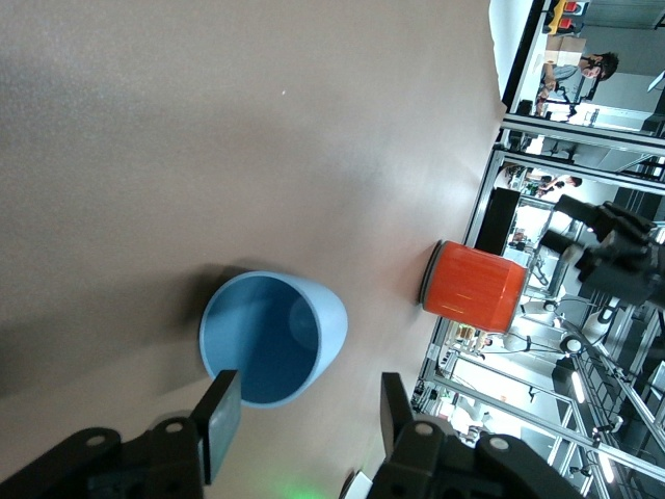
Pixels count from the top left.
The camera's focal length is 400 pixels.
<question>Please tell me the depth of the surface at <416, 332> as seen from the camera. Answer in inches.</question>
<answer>43.1 in.</answer>
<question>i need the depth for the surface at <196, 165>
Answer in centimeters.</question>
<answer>20.5 cm.</answer>
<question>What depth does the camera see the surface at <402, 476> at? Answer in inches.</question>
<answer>3.5 in.</answer>
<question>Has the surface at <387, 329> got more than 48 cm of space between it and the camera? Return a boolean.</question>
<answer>True</answer>
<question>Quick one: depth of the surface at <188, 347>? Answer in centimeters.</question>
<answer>24.3 cm.</answer>
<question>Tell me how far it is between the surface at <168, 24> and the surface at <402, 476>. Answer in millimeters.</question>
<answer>186 mm.</answer>
